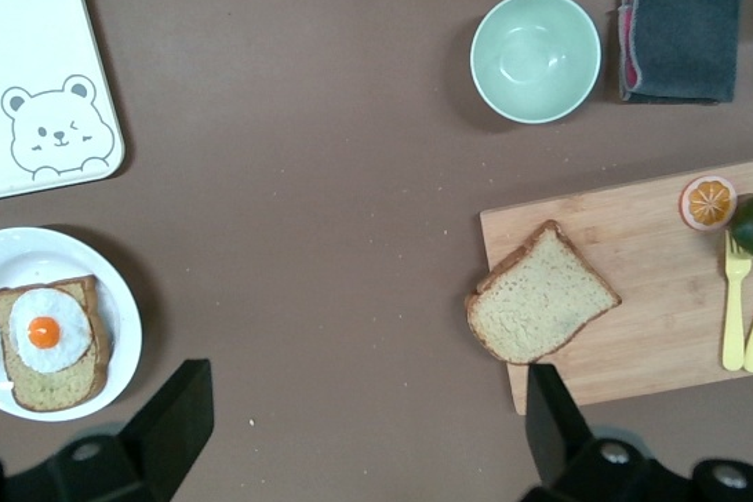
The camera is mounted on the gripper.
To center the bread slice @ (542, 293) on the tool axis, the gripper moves 15.2 cm right and 10.1 cm down.
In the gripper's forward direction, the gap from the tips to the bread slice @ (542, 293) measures 37.9 cm.
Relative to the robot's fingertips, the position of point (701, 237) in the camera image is higher.
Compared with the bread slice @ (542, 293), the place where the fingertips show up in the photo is lower.
